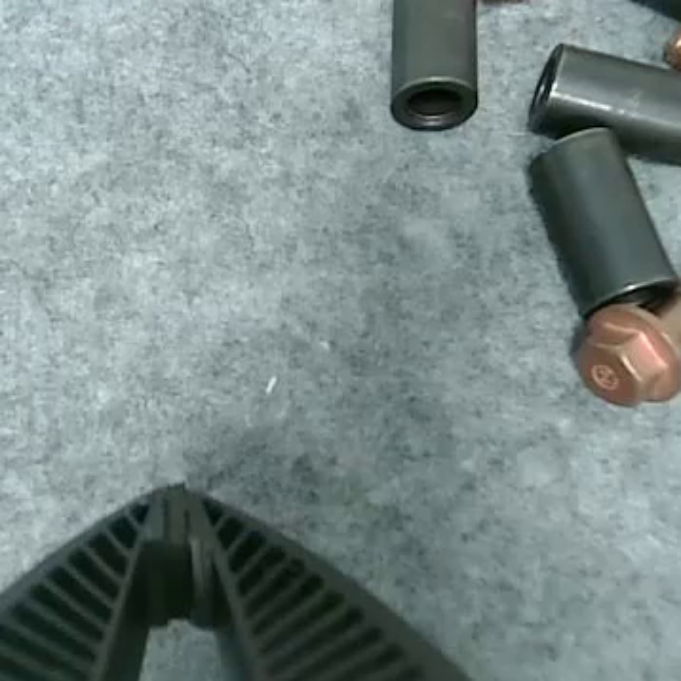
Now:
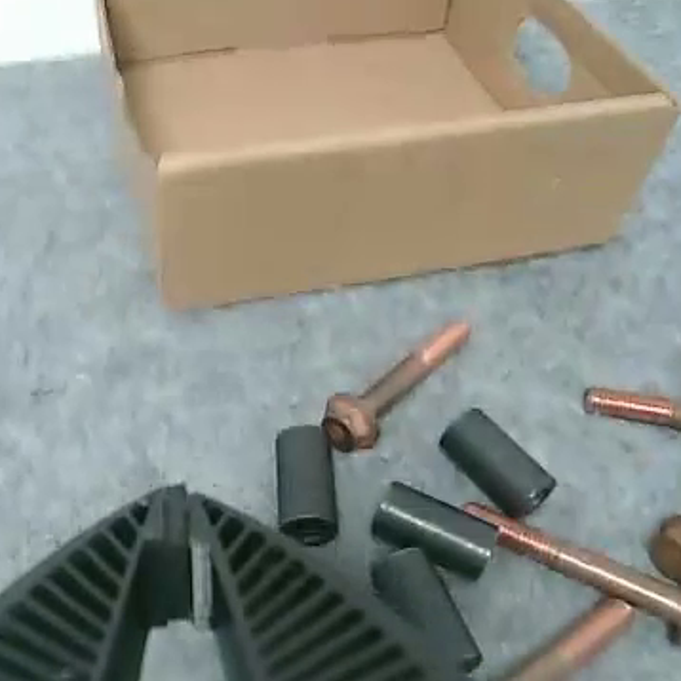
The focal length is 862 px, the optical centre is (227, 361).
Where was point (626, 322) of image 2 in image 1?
out of view
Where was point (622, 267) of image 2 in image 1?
out of view
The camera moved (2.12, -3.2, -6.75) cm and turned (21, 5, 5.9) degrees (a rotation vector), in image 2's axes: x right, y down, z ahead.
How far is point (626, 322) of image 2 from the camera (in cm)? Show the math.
Match in image 1: out of view, so can't triangulate
Depth by eye: about 27.3 cm
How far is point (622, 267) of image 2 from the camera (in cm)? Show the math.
Match in image 1: out of view, so can't triangulate
Depth by eye: about 28.4 cm
